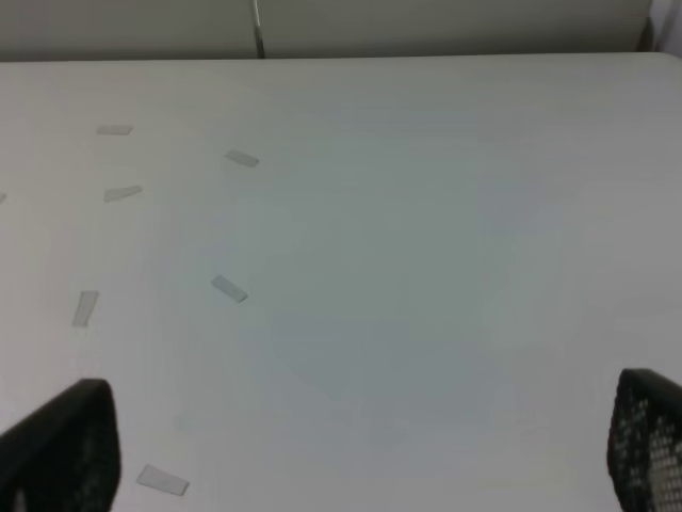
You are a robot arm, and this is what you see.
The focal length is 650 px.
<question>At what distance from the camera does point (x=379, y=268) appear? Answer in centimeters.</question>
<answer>Approx. 49 centimeters</answer>
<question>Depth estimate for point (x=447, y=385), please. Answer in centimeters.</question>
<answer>Approx. 42 centimeters</answer>
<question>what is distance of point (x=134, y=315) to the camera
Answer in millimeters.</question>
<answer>Approx. 466 millimeters</answer>
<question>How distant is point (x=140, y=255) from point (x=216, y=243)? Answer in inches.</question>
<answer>Approx. 2 inches</answer>
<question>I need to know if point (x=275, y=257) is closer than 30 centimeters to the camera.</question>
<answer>Nope</answer>
